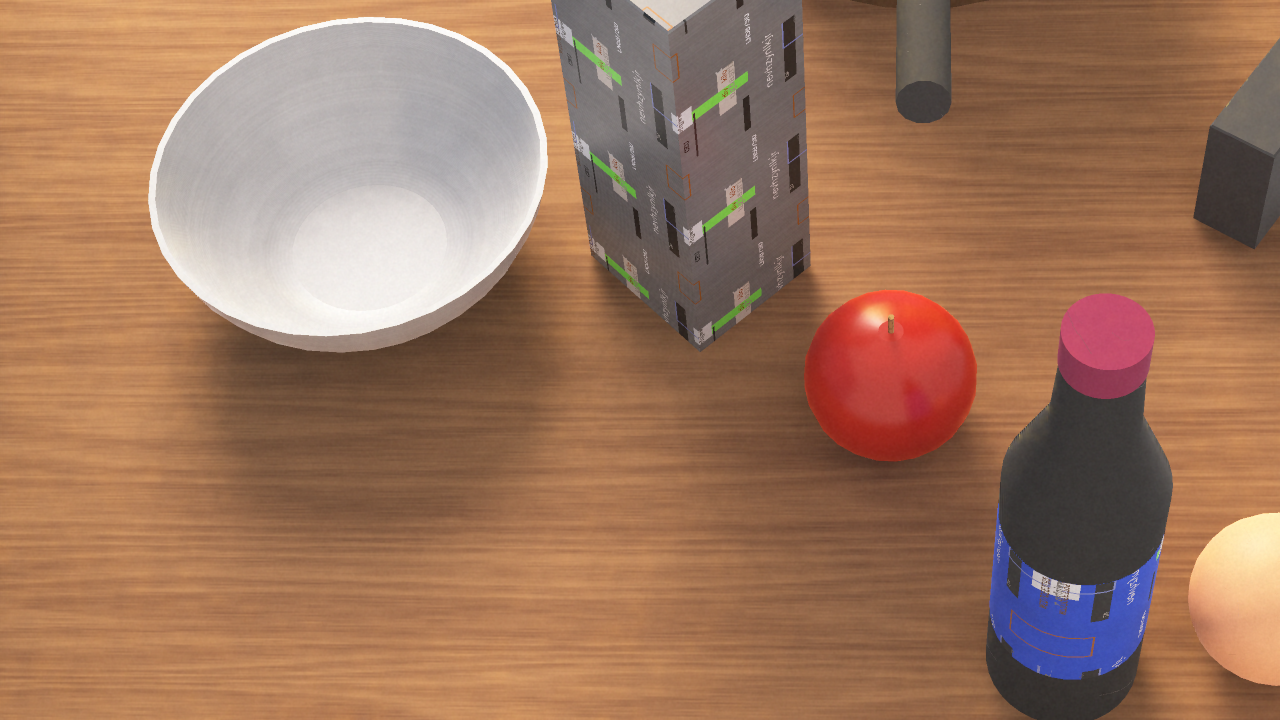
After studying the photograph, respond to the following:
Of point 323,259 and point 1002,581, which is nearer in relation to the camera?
point 1002,581

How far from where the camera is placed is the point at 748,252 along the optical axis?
1057mm

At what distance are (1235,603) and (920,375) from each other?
0.505 feet

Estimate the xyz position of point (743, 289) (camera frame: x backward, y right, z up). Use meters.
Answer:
(-1.075, 0.045, 0.031)

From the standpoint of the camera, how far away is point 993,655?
0.97 metres

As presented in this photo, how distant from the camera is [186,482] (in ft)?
3.50

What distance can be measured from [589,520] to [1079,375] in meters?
0.30

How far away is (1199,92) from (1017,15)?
9.5 cm

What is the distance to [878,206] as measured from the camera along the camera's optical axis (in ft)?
3.68

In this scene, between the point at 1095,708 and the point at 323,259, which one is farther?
the point at 323,259

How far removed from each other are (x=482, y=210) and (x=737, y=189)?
0.15 meters

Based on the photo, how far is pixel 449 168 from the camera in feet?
3.74

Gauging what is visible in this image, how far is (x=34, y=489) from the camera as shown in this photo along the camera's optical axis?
3.518ft

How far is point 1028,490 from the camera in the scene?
0.86m

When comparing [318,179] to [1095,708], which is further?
[318,179]

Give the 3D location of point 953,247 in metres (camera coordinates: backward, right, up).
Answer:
(-1.106, 0.140, 0.050)

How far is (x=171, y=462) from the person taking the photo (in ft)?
3.52

